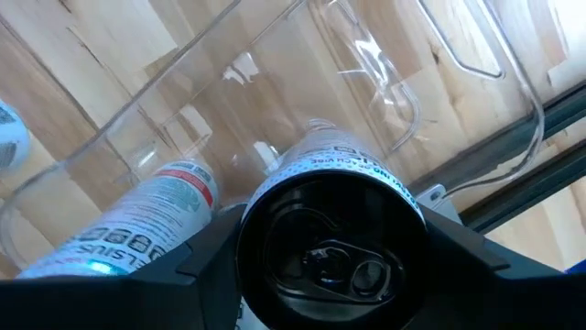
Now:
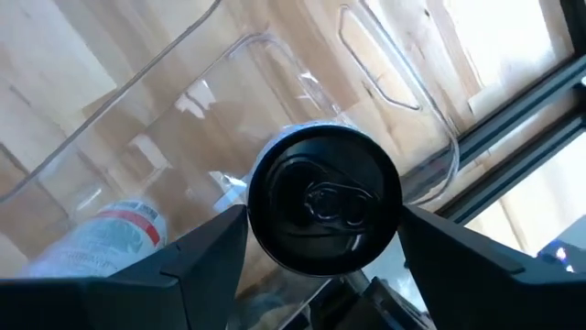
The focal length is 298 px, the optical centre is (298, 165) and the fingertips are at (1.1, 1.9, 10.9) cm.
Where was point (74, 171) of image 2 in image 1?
[136, 130]
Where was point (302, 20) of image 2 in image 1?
out of view
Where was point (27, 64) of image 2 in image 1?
[95, 20]
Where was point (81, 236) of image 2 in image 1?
[147, 192]
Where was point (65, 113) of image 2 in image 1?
[129, 70]
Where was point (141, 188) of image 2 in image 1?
[194, 151]
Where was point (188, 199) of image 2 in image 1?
[235, 166]
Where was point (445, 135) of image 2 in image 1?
[524, 106]
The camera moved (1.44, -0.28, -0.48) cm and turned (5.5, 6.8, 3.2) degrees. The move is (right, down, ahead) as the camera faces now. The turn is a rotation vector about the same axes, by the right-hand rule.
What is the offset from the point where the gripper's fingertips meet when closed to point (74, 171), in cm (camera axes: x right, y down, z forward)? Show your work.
Match in image 1: (136, 130)
Lens distortion: small, but there's too little parallax to triangulate reliably
Estimated depth: about 22.6 cm
Right of the camera: about -17.3 cm
Down from the camera: about 0.5 cm
From the fingertips = (right, down, depth) - fingertips = (-17.3, 0.5, 22.6) - (1.1, 1.9, 10.9) = (-18.4, -1.4, 11.7) cm
Between the fingers? no
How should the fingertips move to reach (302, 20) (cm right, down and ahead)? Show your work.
Match in image 1: out of view, so can't triangulate
Estimated depth: about 25.1 cm
Right of the camera = (x - centre x) * depth / focal length = (302 - 298) * 25.1 / 298 = 0.3 cm
Down from the camera = (y - centre y) * depth / focal length = (20 - 165) * 25.1 / 298 = -12.2 cm
From the fingertips = (right, down, depth) - fingertips = (0.3, -12.2, 25.1) - (1.1, 1.9, 10.9) = (-0.8, -14.1, 14.2) cm
Between the fingers? no
